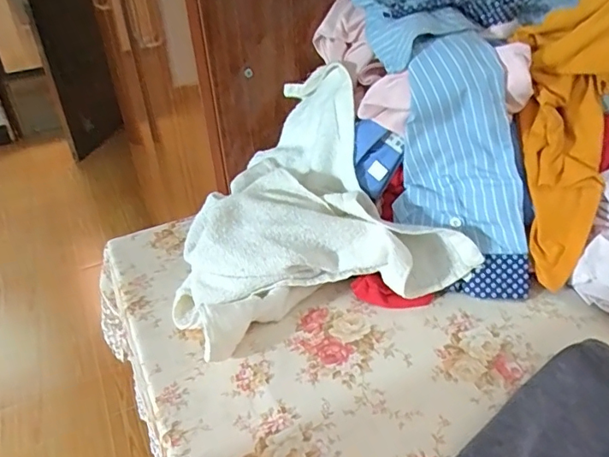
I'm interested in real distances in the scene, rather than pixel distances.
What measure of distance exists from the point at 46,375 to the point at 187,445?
1258mm

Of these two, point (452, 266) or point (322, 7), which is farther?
point (322, 7)

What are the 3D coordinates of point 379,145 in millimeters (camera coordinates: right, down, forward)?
(84, -95, 572)

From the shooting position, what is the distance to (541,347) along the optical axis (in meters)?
0.469

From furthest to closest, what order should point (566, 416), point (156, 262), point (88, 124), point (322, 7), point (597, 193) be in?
point (88, 124) > point (322, 7) > point (156, 262) > point (597, 193) > point (566, 416)

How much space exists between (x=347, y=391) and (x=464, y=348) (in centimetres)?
12.0

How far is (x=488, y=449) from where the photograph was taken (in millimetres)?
369

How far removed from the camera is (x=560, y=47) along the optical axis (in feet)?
1.729

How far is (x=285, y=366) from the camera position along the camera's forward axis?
1.534ft

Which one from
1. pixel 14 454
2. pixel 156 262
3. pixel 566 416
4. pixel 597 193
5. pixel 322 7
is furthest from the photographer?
pixel 14 454

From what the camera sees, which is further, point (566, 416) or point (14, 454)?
point (14, 454)

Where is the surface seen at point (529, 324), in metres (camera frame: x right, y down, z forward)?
(0.215, 0.093, 0.494)

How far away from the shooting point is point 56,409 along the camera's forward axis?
52.40 inches

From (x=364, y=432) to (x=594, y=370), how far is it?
0.629ft

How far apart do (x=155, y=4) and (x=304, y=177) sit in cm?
73.1

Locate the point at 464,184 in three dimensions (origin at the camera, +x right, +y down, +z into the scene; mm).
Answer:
(171, -47, 547)

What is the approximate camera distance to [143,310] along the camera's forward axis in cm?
54.4

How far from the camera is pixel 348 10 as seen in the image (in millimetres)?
657

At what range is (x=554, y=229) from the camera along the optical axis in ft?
1.703

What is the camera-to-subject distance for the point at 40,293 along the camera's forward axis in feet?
5.416

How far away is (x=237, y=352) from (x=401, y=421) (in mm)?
165

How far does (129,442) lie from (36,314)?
25.20 inches

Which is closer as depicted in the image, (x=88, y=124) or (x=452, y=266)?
(x=452, y=266)
